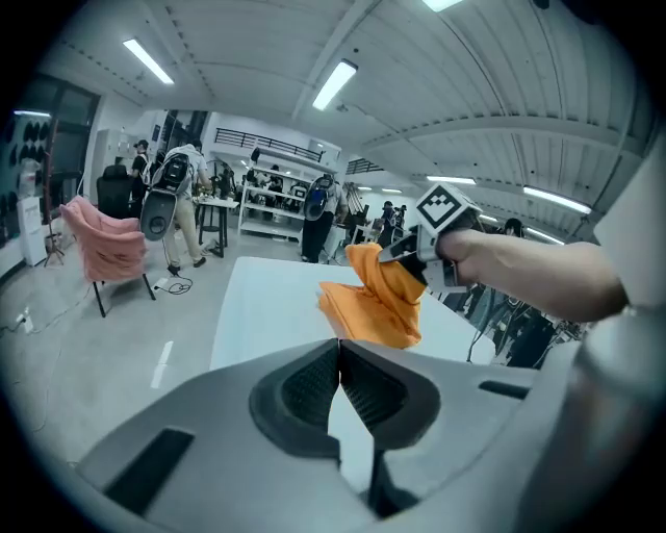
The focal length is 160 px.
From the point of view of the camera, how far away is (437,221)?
0.642 ft

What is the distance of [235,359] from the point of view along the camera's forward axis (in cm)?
19.2

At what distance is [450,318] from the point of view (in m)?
0.510

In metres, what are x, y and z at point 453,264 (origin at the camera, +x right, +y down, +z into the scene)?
(0.169, 0.002, 0.196)

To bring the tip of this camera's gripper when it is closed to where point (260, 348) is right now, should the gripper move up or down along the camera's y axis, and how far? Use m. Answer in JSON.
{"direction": "down", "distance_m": 0.088}

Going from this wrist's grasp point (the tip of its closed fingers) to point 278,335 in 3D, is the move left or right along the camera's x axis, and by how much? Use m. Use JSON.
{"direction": "left", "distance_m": 0.114}

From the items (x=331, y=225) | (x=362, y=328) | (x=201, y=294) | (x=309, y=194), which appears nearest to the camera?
(x=362, y=328)

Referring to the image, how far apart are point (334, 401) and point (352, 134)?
447.2 cm

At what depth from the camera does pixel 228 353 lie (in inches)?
7.73

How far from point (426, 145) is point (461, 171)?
1.183m

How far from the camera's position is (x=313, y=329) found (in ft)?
1.014

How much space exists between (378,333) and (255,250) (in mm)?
2682

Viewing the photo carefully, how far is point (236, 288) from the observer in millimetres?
346

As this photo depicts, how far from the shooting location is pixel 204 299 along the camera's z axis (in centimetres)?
117.8

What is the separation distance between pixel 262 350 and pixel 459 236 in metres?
0.342

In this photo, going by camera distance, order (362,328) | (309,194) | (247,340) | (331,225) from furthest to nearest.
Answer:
(331,225) → (309,194) → (362,328) → (247,340)

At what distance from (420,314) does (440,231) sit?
39.2 cm

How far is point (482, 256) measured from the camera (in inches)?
6.42

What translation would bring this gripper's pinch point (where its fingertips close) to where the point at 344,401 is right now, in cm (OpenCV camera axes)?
(0.5, 14.6, 7.4)

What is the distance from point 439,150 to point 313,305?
3.788 m

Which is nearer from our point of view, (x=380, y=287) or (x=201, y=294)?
(x=380, y=287)

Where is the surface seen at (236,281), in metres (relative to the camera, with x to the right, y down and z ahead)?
(-0.261, 0.048, 0.372)

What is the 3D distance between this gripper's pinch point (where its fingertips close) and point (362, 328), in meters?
0.203

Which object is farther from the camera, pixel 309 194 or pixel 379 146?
pixel 379 146

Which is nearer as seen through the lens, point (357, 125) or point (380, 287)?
point (380, 287)

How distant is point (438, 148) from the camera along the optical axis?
2.352 m

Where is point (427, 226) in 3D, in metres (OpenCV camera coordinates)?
(0.134, -0.054, 0.208)
